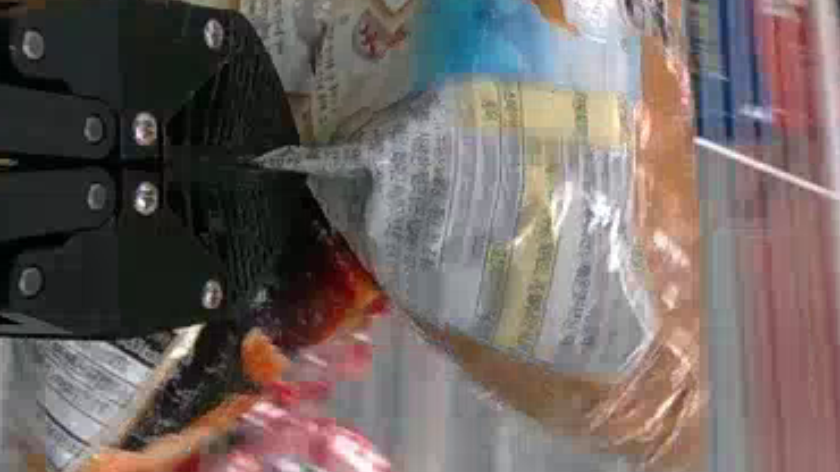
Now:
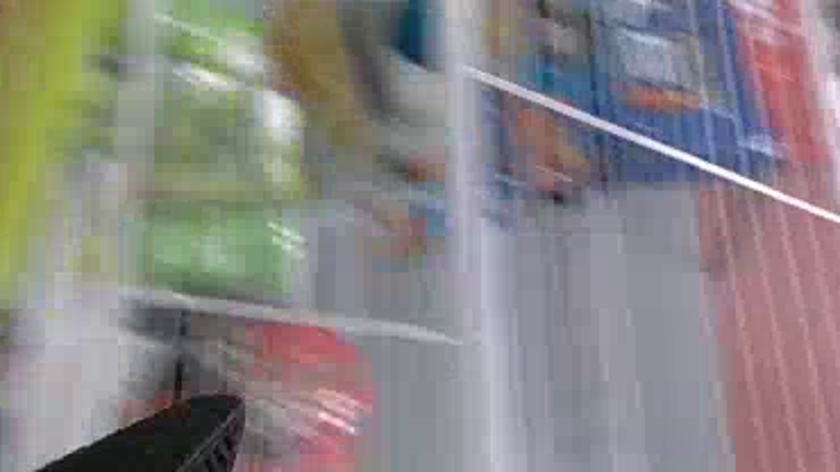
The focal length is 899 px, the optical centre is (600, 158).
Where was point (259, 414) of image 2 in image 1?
hidden
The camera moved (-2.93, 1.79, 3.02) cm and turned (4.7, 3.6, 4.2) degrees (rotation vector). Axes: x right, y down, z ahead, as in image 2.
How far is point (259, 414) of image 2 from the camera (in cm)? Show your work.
Match in image 1: hidden, so can't triangulate
Depth ≈ 54.1 cm
